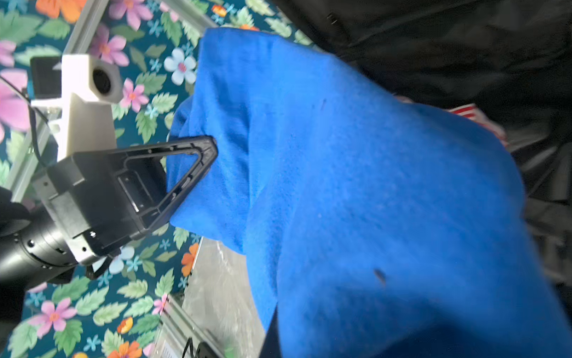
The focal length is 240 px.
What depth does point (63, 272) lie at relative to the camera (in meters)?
0.207

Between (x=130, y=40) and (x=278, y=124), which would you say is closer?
(x=278, y=124)

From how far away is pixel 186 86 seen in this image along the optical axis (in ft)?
2.339

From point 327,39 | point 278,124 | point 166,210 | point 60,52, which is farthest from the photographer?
point 60,52

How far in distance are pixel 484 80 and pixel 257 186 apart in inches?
13.10

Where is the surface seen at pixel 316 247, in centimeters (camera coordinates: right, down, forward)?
(0.8, 1.7, 6.3)

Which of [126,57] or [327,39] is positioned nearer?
[327,39]

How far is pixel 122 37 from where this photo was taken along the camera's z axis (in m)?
0.594

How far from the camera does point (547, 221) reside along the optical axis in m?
0.233

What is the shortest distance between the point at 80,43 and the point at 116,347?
2.349 feet

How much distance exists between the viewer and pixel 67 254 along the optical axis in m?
0.183

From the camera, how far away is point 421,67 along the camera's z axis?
1.087 ft

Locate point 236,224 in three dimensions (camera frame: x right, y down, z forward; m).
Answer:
(-0.036, 0.032, 0.184)

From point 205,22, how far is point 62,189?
671mm

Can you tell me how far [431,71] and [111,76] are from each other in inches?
15.03

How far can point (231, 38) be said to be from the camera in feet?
0.591

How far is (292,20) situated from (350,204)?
1.200 ft

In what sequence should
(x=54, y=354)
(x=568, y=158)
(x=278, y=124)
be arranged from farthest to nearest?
(x=54, y=354)
(x=568, y=158)
(x=278, y=124)

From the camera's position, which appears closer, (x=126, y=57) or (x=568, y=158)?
(x=568, y=158)

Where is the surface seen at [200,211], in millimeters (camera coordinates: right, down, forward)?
(-68, 24, 195)

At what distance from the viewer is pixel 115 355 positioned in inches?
26.90

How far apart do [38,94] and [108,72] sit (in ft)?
0.155

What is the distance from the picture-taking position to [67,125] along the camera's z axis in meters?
0.183
